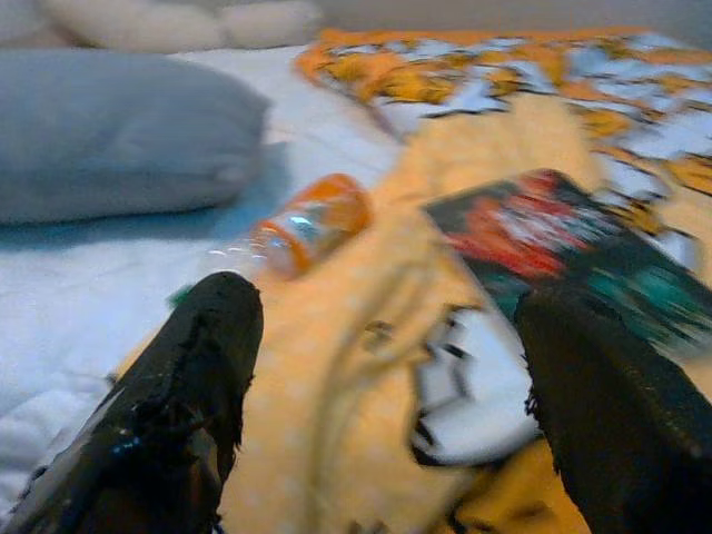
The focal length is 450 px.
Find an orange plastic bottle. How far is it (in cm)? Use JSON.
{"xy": [329, 211], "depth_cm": 37.3}
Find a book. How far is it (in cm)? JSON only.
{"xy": [530, 230], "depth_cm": 36.3}
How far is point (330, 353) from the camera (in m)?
0.28
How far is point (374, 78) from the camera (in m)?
0.69
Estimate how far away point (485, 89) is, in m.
0.53
